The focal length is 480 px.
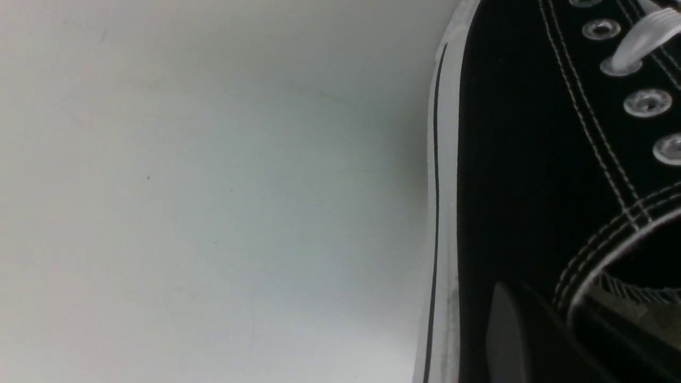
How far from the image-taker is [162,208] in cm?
19.8

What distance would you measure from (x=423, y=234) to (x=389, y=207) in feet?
0.066

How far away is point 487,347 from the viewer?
0.378 ft

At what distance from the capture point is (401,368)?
21.2 centimetres

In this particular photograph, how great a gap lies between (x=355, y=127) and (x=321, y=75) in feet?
0.090

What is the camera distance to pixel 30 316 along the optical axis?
18.7 centimetres

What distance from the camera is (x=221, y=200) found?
20.2 cm

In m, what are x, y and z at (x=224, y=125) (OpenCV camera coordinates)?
(-0.050, -0.031, 0.205)

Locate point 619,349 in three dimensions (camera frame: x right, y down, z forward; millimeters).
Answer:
(51, 28, 90)

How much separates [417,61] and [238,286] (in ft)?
0.424

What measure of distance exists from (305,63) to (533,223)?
0.120 meters

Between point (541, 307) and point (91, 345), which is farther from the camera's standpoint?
point (91, 345)

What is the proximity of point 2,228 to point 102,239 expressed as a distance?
0.037 metres

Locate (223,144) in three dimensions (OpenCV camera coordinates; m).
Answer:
(-0.051, -0.023, 0.204)

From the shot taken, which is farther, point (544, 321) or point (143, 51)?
point (143, 51)

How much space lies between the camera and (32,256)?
0.188m

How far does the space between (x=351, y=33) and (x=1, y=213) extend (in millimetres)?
162

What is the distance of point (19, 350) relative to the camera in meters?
0.186

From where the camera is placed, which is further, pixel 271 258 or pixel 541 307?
pixel 271 258

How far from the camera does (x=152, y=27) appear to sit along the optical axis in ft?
0.666

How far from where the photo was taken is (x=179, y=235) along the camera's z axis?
0.198 meters
